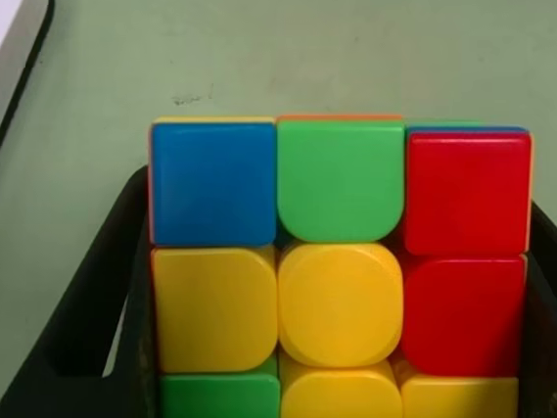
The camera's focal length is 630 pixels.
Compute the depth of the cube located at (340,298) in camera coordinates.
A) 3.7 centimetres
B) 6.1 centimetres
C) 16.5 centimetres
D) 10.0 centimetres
D) 10.0 centimetres
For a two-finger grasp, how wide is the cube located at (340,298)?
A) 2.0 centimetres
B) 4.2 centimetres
A) 2.0 centimetres
